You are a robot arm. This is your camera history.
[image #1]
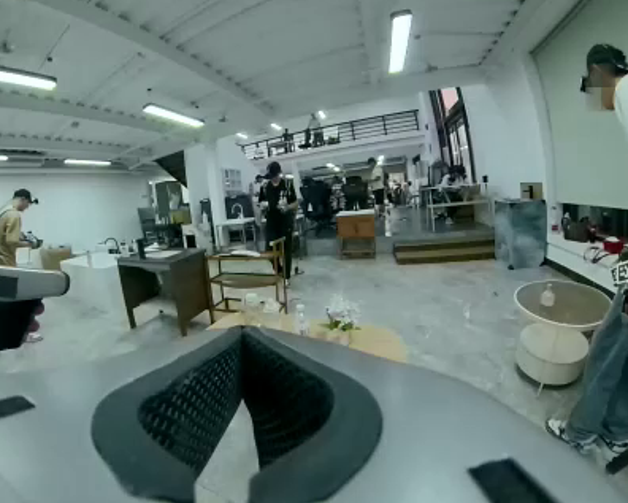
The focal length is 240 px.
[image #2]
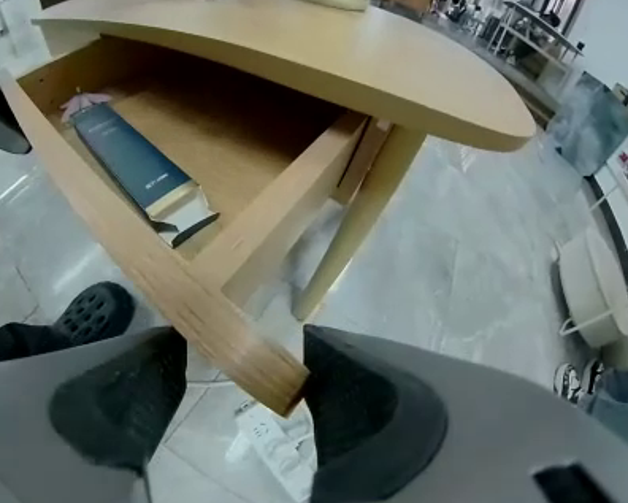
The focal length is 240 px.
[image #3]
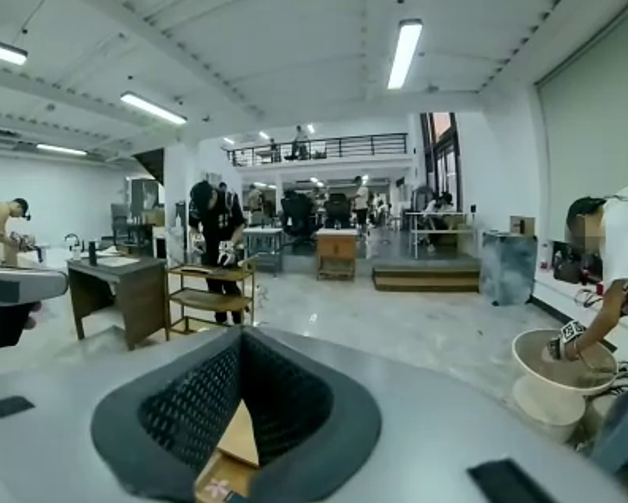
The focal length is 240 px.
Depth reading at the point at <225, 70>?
~2.21 meters.

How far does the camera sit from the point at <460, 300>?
~2.95 meters.

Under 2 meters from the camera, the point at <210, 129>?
No.

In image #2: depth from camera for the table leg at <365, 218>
~0.27 meters.

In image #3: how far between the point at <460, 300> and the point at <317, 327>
~1.87 meters.

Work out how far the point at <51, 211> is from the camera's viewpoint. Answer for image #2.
~0.39 meters.

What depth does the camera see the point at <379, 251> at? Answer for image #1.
~4.27 meters.

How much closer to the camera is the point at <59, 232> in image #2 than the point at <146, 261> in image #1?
1.27 meters.

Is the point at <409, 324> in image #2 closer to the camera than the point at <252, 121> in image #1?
Yes.

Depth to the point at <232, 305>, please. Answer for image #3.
~1.67 meters.

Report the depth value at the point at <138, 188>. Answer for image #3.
~4.07 meters.

